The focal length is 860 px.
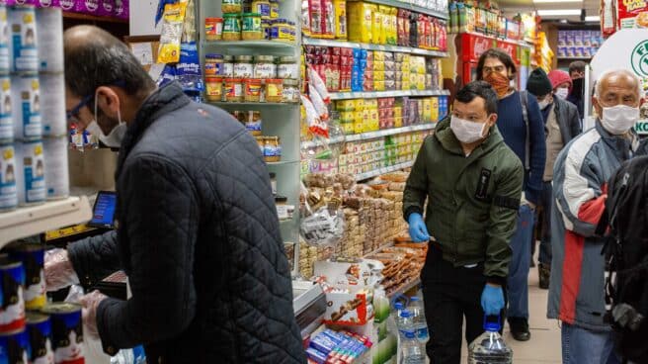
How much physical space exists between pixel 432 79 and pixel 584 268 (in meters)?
4.46

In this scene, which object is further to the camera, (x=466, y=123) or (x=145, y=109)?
(x=466, y=123)

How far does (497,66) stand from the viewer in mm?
5855

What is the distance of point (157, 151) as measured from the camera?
207 centimetres

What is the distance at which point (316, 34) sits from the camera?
568 centimetres

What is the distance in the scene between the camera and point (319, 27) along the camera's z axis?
570 cm

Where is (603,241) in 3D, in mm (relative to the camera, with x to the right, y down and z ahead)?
(1236, 265, 3811)

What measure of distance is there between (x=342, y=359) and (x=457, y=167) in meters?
1.07

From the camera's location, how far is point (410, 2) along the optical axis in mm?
7285

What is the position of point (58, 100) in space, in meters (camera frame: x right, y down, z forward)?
(-0.59, -0.18, 1.90)

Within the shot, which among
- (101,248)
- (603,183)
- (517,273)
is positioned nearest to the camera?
(101,248)

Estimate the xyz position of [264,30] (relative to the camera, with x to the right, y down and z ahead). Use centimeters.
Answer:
(-31, -78, 445)

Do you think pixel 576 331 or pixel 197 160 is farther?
pixel 576 331

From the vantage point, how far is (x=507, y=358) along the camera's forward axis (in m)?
4.95

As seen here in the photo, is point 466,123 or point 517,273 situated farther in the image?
point 517,273

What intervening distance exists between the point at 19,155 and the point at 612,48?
3.76 m

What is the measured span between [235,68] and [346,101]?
1.83 m

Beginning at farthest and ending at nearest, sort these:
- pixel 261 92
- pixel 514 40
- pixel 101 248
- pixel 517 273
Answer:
1. pixel 514 40
2. pixel 517 273
3. pixel 261 92
4. pixel 101 248

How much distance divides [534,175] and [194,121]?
13.7 feet

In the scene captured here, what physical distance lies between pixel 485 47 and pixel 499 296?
5.83 metres

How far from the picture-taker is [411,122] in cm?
751

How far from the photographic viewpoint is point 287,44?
4500 millimetres

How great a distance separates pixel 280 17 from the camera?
15.1 ft
